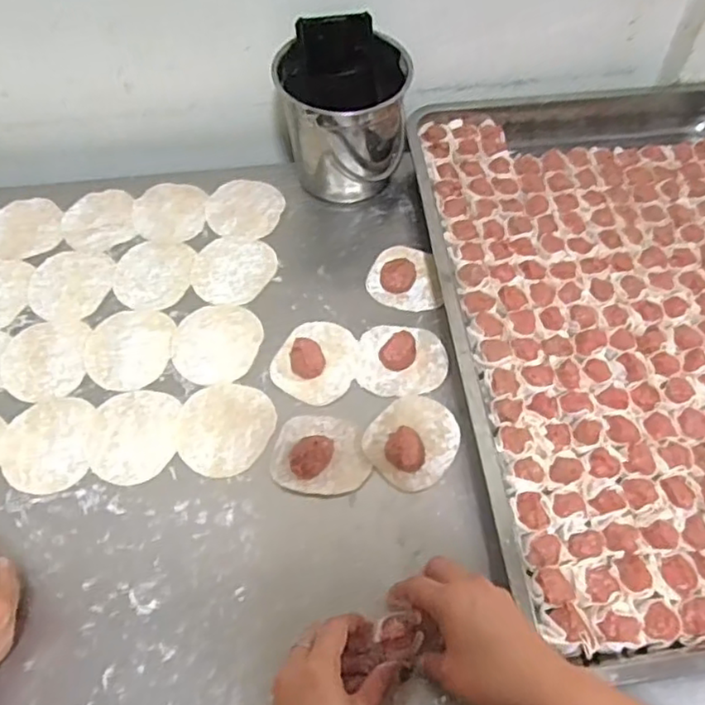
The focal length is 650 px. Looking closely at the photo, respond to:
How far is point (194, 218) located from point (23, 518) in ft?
1.111

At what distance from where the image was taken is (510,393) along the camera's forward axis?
556 mm

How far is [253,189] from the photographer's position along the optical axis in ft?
2.402

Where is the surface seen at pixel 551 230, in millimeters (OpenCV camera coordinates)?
(200, -123, 652)

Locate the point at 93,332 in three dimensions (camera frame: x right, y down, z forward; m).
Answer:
(-0.246, -0.019, 0.626)

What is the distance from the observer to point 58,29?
672 mm

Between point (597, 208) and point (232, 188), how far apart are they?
394mm

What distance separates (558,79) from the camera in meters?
0.753

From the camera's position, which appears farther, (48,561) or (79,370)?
(79,370)

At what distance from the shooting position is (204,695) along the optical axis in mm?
470

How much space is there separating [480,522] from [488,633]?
0.142m

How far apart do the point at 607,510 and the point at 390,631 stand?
0.191 m

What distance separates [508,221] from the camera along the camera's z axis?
0.655m

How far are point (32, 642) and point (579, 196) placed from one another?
0.634 meters

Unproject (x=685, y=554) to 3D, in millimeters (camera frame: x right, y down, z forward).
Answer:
(246, 149, 480)

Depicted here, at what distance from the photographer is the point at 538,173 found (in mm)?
692

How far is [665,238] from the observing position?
643 millimetres

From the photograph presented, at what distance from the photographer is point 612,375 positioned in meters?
0.567

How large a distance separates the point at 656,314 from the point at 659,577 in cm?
24.2

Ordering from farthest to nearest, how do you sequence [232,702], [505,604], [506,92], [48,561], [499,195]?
1. [506,92]
2. [499,195]
3. [48,561]
4. [232,702]
5. [505,604]

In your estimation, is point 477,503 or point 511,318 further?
point 511,318

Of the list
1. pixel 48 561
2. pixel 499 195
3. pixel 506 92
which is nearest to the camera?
pixel 48 561

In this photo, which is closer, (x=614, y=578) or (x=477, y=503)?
(x=614, y=578)
